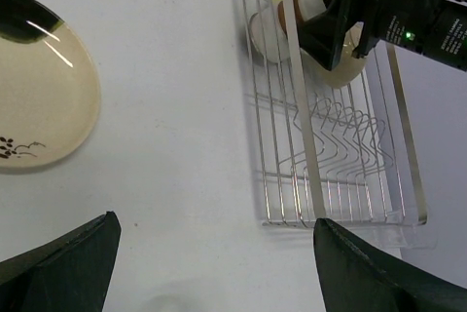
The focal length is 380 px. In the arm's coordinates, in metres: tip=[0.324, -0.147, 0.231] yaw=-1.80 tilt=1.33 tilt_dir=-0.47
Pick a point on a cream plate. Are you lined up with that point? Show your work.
Cream plate: pixel (10, 84)
Spot straight below the gripper: (30, 269)
Offset right in the image ≈ -0.046 m
Offset up in the image ≈ 0.144 m
Image right, in the arm's axes = (cos(yaw), sin(yaw)) = (cos(-1.80), sin(-1.80)) = (-0.227, -0.974)
Image up, in the arm's axes = (-sin(yaw), cos(yaw)) = (0.974, -0.227)
Move = offset right × image right + offset up × image up = -0.046 × (-0.227, -0.974) + 0.144 × (0.974, -0.227) = (0.151, 0.012) m
New position = tip + move = (0.324, -0.147) + (0.151, 0.012) = (0.475, -0.135) m
Distance to move = √(0.151² + 0.012²) = 0.151 m
Lined up (within 0.02 m)? 0.151 ≥ 0.02, so no
